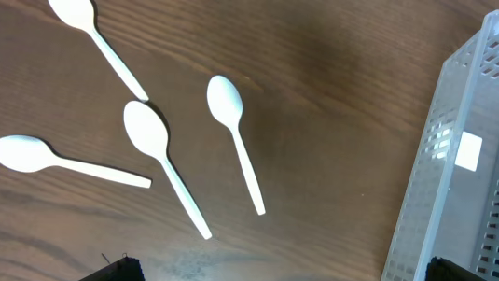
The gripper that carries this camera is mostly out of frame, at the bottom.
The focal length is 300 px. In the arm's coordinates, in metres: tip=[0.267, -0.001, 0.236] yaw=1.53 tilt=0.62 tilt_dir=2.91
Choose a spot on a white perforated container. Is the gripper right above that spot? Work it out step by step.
White perforated container: pixel (487, 214)
Spot straight below the gripper: (249, 230)
Offset right in the picture ≈ 0.285 m
Offset up in the picture ≈ 0.021 m
Picture right, in the arm's axes = (cos(yaw), sin(yaw)) = (cos(1.53), sin(1.53)) = (0.041, 0.999)
Picture up, in the arm's axes = (-sin(yaw), cos(yaw)) = (-0.999, 0.041)
Move = offset right · picture right + offset up · picture up = 0.285 · (0.041, 0.999) + 0.021 · (-0.999, 0.041) = (-0.009, 0.286) m
Target = tip + move = (0.267, -0.001) + (-0.009, 0.286) = (0.258, 0.285) m
Length of the move = √((-0.009)² + 0.286²) = 0.286 m
Lined up (within 0.02 m)? 0.286 ≥ 0.02, so no
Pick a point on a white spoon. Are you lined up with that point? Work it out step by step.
White spoon: pixel (80, 20)
Spot straight below the gripper: (249, 230)
Offset right in the picture ≈ -0.199 m
Offset up in the picture ≈ 0.232 m
Picture right, in the arm's axes = (cos(yaw), sin(yaw)) = (cos(1.53), sin(1.53)) = (0.041, 0.999)
Picture up, in the arm's axes = (-sin(yaw), cos(yaw)) = (-0.999, 0.041)
Move = offset right · picture right + offset up · picture up = -0.199 · (0.041, 0.999) + 0.232 · (-0.999, 0.041) = (-0.240, -0.189) m
Target = tip + move = (0.267, -0.001) + (-0.240, -0.189) = (0.027, -0.190) m
Length of the move = √((-0.240)² + (-0.189)²) = 0.305 m
Lined up (within 0.02 m)? 0.305 ≥ 0.02, so no
